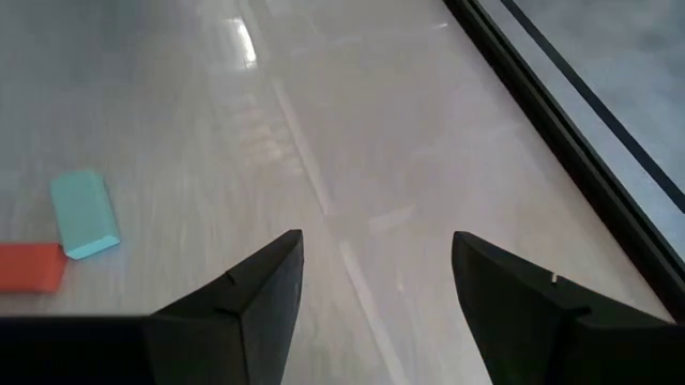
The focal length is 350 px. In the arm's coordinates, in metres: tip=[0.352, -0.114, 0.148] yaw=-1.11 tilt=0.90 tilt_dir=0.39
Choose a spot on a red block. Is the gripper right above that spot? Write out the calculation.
Red block: pixel (32, 261)
Going straight down, the gripper lands at: (339, 329)
Error right in the picture ≈ -0.204 m
Error up in the picture ≈ 0.034 m
Picture right, in the arm's axes = (cos(yaw), sin(yaw)) = (cos(-1.11), sin(-1.11)) = (0.445, -0.896)
Picture up, in the arm's axes = (-sin(yaw), cos(yaw)) = (0.896, 0.445)
Move = error right · picture right + error up · picture up = -0.204 · (0.445, -0.896) + 0.034 · (0.896, 0.445) = (-0.060, 0.198) m
Goal = tip + move = (0.352, -0.114) + (-0.060, 0.198) = (0.292, 0.084) m
Length of the move = √((-0.060)² + 0.198²) = 0.207 m
Lined up (within 0.02 m)? 0.207 ≥ 0.02, so no
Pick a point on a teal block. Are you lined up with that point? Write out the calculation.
Teal block: pixel (89, 233)
Going straight down, the gripper lands at: (339, 329)
Error right in the picture ≈ -0.175 m
Error up in the picture ≈ 0.055 m
Picture right, in the arm's axes = (cos(yaw), sin(yaw)) = (cos(-1.11), sin(-1.11)) = (0.445, -0.896)
Picture up, in the arm's axes = (-sin(yaw), cos(yaw)) = (0.896, 0.445)
Move = error right · picture right + error up · picture up = -0.175 · (0.445, -0.896) + 0.055 · (0.896, 0.445) = (-0.029, 0.181) m
Goal = tip + move = (0.352, -0.114) + (-0.029, 0.181) = (0.323, 0.067) m
Length of the move = √((-0.029)² + 0.181²) = 0.183 m
Lined up (within 0.02 m)? 0.183 ≥ 0.02, so no
